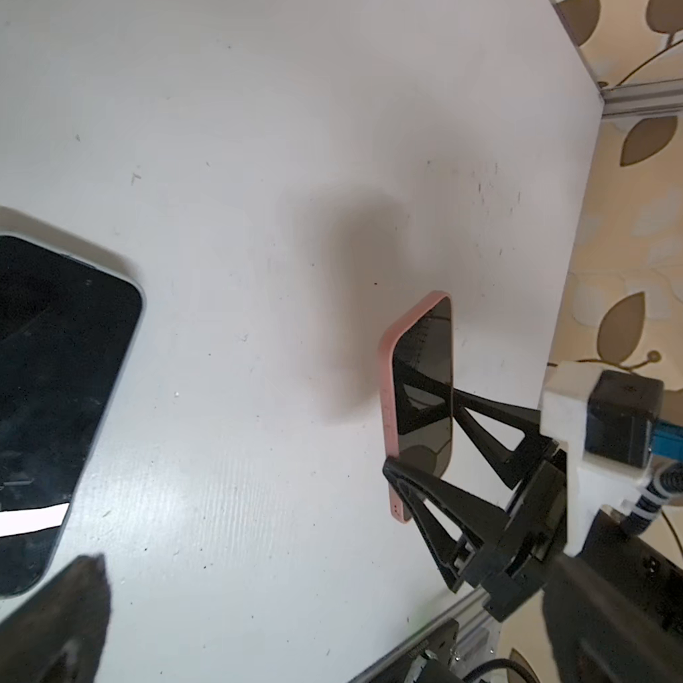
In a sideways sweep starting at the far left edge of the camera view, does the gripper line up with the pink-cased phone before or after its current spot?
After.
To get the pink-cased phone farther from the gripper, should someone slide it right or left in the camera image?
Right.
